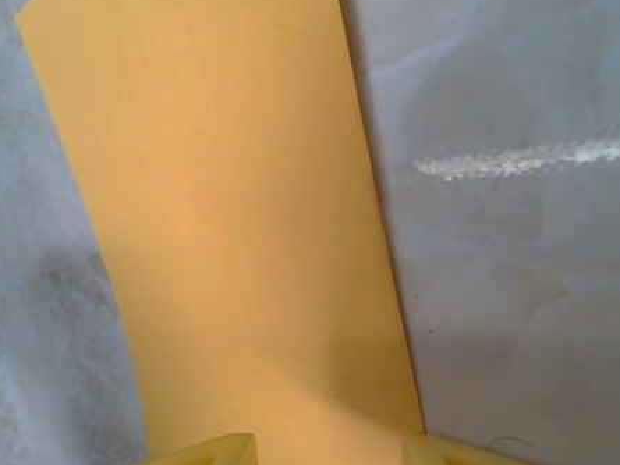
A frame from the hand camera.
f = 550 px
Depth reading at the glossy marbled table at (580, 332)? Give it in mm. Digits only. 68
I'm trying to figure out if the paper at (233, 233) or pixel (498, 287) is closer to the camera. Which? pixel (498, 287)
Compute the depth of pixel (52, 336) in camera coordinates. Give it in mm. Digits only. 200
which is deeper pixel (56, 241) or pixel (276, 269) pixel (56, 241)
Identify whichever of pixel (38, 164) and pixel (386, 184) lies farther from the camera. pixel (38, 164)
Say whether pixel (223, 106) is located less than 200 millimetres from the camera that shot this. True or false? True.
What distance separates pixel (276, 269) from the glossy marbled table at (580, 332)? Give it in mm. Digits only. 55
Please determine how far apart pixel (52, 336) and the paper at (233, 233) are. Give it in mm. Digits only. 124
